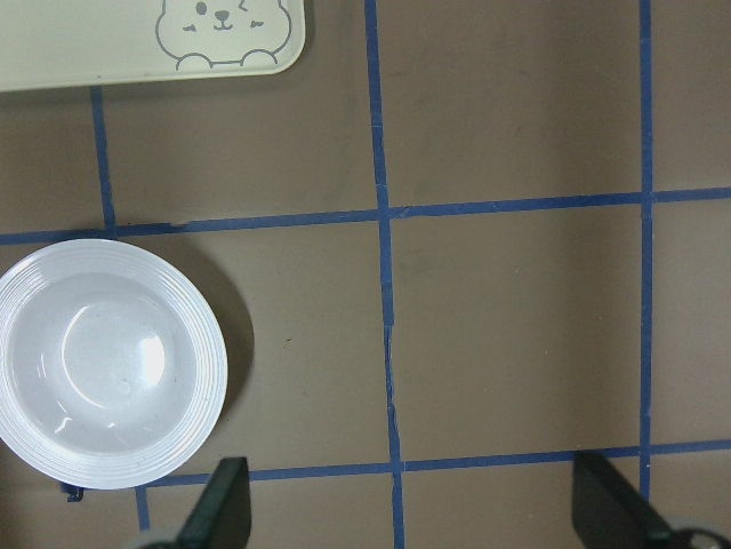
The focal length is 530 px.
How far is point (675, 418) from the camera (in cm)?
51.0
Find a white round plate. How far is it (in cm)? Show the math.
Position in the image: (112, 351)
Edge pixels: (113, 241), (113, 487)
Span in the image = 487 - 241 = 246 px
Actual span ~ 22.2 cm
Depth = focal length * actual span / span in the image = 530 * 22.2 / 246 = 47.8 cm
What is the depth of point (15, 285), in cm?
45.3
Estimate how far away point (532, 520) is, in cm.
52.1
